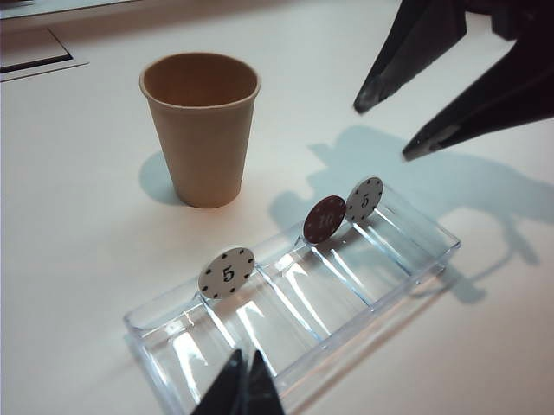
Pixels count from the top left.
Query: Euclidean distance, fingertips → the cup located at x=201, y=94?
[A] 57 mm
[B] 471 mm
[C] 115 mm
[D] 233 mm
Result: D
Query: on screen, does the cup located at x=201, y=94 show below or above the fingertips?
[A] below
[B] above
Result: B
